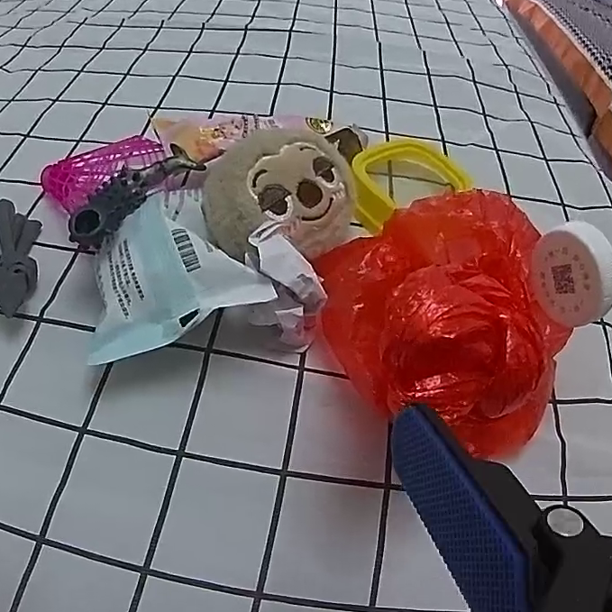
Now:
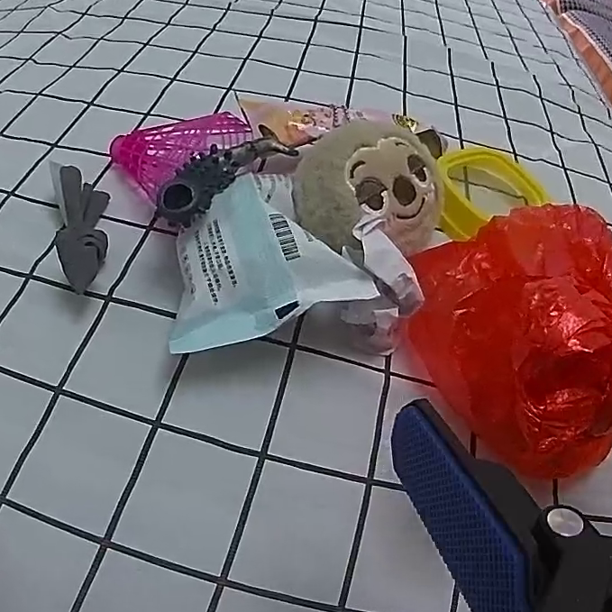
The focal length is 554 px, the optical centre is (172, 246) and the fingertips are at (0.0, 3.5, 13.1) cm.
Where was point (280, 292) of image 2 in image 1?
[183, 302]
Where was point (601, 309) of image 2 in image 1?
[480, 293]
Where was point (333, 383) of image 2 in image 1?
[247, 382]
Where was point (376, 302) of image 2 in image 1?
[276, 303]
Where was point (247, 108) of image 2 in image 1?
[160, 128]
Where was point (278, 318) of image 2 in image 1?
[181, 326]
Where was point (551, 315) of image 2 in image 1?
[410, 305]
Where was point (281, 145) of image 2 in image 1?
[190, 162]
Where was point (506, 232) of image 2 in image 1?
[407, 225]
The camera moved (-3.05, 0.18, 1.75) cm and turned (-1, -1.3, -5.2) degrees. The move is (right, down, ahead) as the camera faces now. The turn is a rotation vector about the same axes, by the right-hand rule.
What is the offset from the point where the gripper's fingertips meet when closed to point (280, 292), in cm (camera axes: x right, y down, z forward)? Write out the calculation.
In image 1: (183, 302)
Lens distortion: small
Corrected for the turn = (183, 302) rotated by (1, 1.3, 5.2) degrees = (191, 294)
Disparity in x = 191 − 280 = -89 px
Pixels from centre = 191 − 172 = 19 px
Depth = (focal length × move right − pixels from centre × move ahead) ÷ disparity = (554 × (-3.05) − 19 × 1.75) ÷ (-89) = (-1689.7 − 33.25) ÷ (-89) = -1722.95 ÷ (-89) = 19.4 cm
Right of the camera = (x − centre x) × depth ÷ focal length = (280 − 172) × 19.4 ÷ 554 = 3.8 cm
Down from the camera = (y − centre y) × depth ÷ focal length = (292 − 246) × 19.4 ÷ 554 = 1.6 cm
Offset = (right, down, depth) − fingertips = (3.8, 1.6, 19.4) − (0.0, 3.5, 13.1) = (3.8, -1.9, 6.3) cm
Between the fingers? no
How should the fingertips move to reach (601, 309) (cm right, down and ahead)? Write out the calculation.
In image 1: (480, 293)
Lens distortion: too large to triangulate
Estimated depth ≈ 12.2 cm
Right of the camera ≈ 12.2 cm
Down from the camera ≈ 1.8 cm
Offset = (right, down, depth) − fingertips = (12.2, 1.8, 12.2) − (0.0, 3.5, 13.1) = (12.2, -1.7, -0.9) cm
Between the fingers? no
